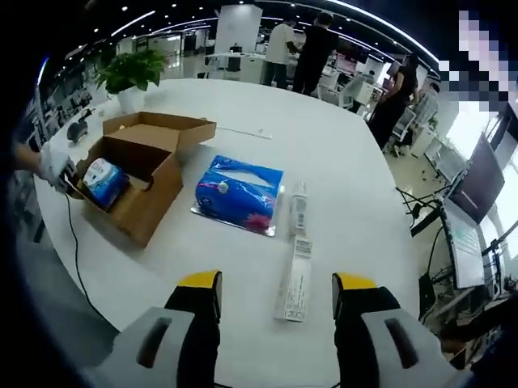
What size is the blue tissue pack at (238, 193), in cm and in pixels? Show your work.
Actual span ≈ 12.9 cm
Edges: (198, 183), (276, 203)
Span in pixels = √((276 - 198)² + (203 - 183)²) = 81 px
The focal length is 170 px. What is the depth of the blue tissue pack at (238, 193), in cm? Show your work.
Distance = focal length · actual span / span in pixels = 170 · 12.9 / 81 = 27.1 cm
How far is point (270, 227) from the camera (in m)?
0.30
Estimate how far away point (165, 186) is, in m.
0.25
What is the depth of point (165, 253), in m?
0.23
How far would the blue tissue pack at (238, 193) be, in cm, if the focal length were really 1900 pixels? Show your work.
Distance = focal length · actual span / span in pixels = 1900 · 12.9 / 81 = 302.6 cm
